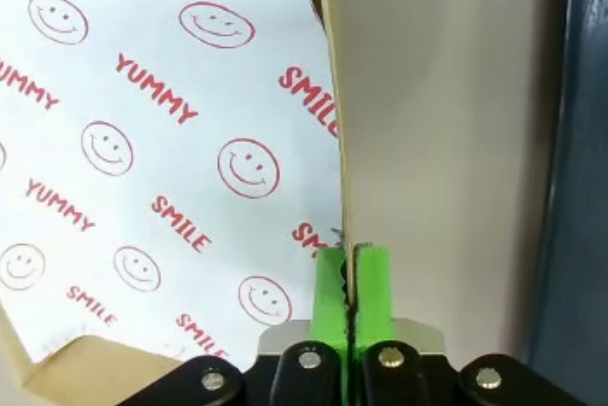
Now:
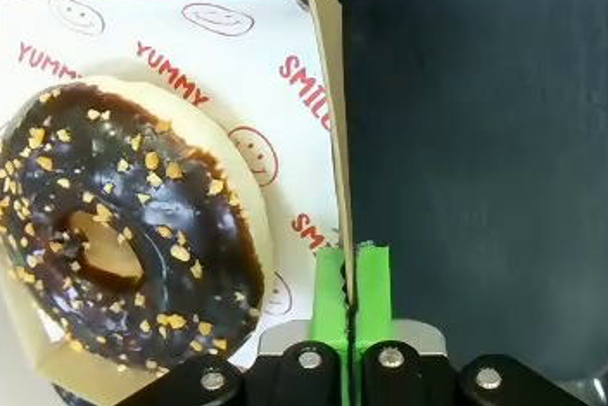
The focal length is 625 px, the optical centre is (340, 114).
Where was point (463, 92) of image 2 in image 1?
out of view
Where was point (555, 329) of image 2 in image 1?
out of view
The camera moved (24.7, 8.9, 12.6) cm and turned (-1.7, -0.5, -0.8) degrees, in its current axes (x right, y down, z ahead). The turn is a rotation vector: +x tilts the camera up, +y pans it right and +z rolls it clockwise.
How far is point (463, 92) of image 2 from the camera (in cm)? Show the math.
Match in image 1: out of view, so can't triangulate
Depth ~ 22.4 cm
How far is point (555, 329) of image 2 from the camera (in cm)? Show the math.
Match in image 1: out of view, so can't triangulate
Depth ~ 26.0 cm
